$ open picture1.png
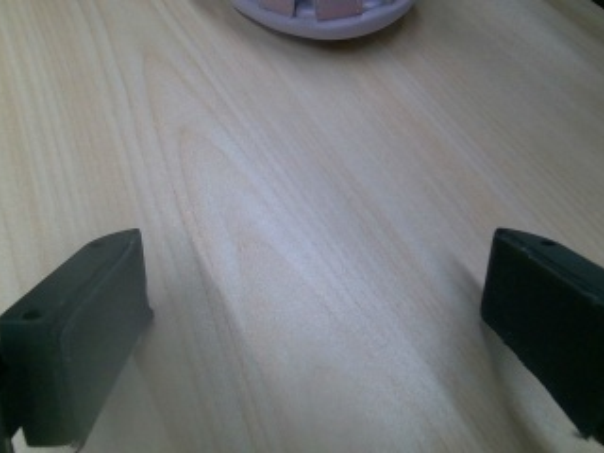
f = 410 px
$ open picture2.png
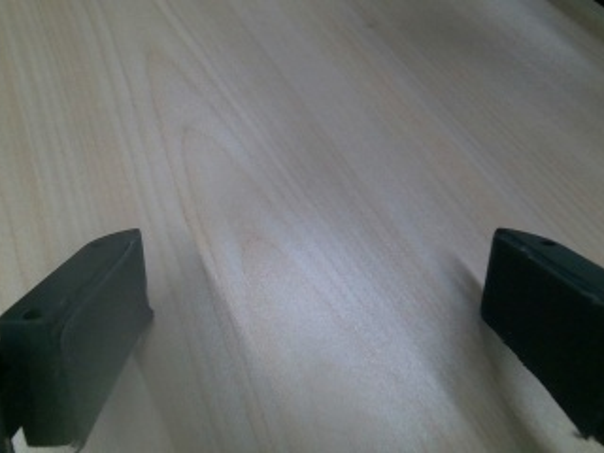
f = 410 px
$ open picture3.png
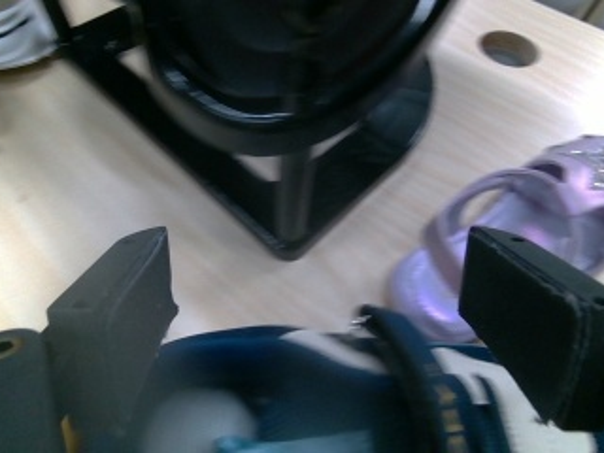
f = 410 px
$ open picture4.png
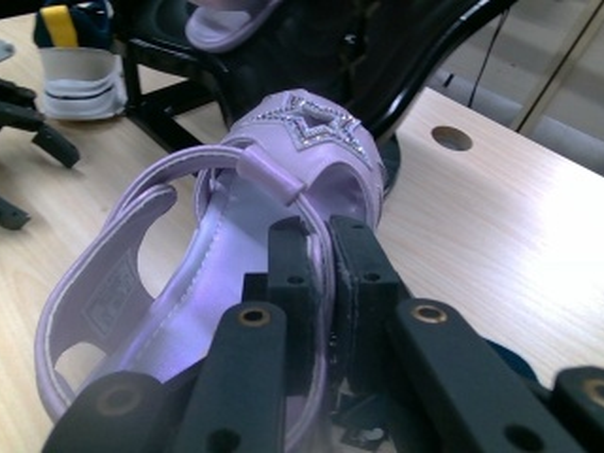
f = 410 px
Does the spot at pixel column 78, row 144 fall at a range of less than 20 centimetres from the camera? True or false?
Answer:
False.
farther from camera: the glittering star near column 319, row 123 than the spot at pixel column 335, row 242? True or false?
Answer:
True.
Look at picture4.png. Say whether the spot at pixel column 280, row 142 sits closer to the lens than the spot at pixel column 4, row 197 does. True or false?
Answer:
True.
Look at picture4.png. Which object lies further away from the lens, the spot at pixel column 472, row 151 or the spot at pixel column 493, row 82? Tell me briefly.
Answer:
Probably the spot at pixel column 493, row 82.
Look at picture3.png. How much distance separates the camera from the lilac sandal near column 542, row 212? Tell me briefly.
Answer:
Roughly 23.5 centimetres from the viewpoint.
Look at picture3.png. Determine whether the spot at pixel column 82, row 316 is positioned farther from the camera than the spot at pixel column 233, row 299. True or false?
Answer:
False.
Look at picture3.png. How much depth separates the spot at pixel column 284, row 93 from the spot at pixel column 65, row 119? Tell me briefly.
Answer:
About 13.6 centimetres further away.
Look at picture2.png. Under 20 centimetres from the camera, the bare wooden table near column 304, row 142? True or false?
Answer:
True.
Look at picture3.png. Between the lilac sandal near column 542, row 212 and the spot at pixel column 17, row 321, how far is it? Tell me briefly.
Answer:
The distance is about 29.1 centimetres.
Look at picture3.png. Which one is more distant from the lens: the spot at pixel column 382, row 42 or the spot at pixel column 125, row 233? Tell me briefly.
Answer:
the spot at pixel column 125, row 233
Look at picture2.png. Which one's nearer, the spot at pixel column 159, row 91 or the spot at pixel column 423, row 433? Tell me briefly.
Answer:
The spot at pixel column 423, row 433 is closer.
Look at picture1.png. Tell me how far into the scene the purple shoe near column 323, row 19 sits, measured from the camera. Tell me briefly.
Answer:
It's about 13.8 centimetres away.
